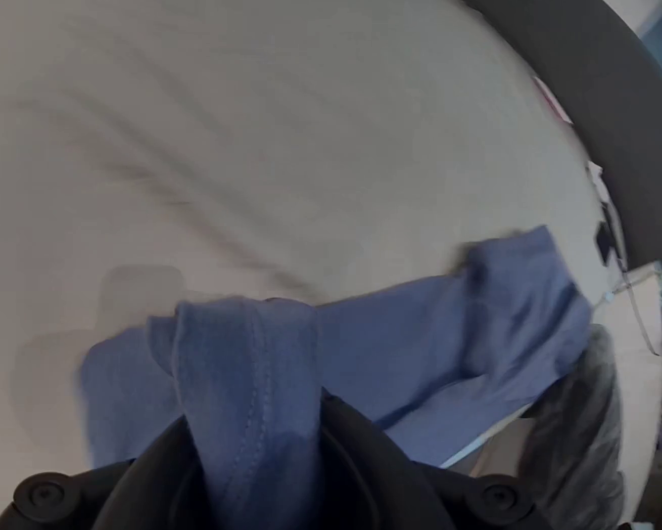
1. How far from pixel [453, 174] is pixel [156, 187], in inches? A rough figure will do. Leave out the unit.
12
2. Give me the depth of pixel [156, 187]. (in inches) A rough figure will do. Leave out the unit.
7
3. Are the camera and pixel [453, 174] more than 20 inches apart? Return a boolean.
False
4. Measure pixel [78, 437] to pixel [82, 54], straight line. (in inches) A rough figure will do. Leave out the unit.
14
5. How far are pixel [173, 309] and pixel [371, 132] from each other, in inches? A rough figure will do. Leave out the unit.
9
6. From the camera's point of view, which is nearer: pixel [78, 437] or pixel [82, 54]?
pixel [78, 437]
